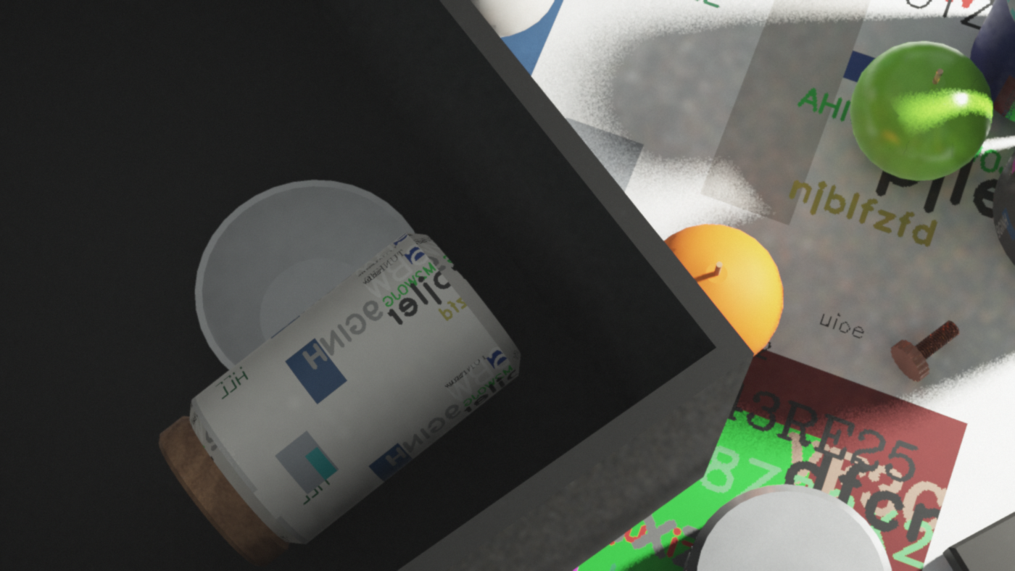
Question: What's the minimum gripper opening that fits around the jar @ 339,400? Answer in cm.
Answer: Close to 7.1 cm.

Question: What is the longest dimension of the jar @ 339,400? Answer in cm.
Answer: About 13.2 cm.

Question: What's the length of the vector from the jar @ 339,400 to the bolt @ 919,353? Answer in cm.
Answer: Close to 26.4 cm.

